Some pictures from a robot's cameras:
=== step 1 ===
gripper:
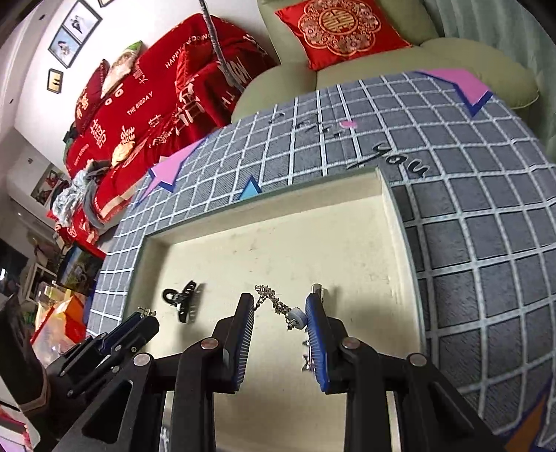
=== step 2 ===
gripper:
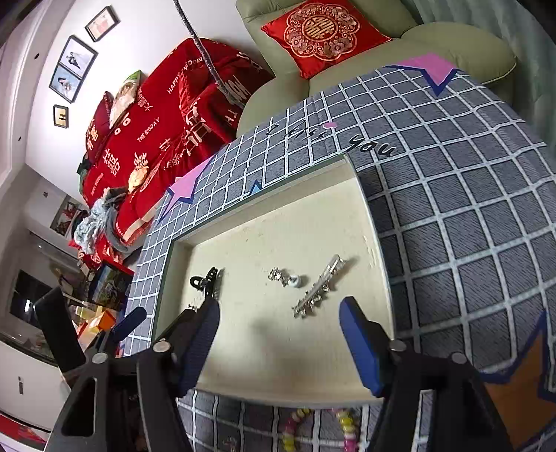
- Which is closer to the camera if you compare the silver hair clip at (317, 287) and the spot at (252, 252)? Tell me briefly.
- The silver hair clip at (317, 287) is nearer the lens.
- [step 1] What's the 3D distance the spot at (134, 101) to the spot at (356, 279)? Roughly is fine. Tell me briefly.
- Somewhere around 73 inches.
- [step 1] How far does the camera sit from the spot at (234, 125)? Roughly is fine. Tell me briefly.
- 16 inches, roughly.
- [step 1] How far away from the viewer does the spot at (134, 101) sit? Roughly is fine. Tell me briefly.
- The depth is 49 inches.
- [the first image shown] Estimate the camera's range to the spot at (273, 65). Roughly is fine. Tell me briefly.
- Around 46 inches.
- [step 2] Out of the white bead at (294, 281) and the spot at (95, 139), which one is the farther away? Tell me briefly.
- The spot at (95, 139) is further away.
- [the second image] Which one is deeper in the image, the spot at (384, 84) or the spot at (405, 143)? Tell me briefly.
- The spot at (384, 84) is further away.
